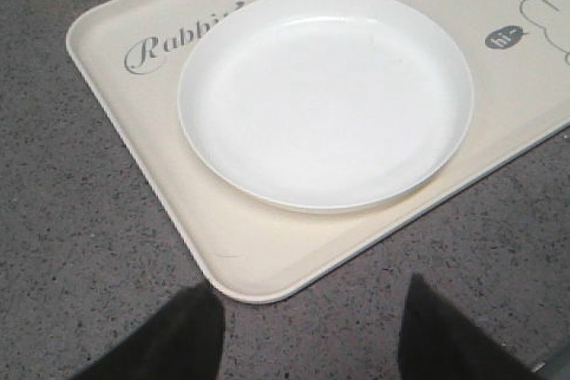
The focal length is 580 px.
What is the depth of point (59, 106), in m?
0.384
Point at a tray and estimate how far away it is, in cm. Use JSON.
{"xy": [523, 4], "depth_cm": 41.7}
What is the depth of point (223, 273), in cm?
31.2
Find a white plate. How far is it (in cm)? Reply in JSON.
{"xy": [326, 99], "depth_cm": 37.6}
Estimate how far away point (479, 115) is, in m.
0.364
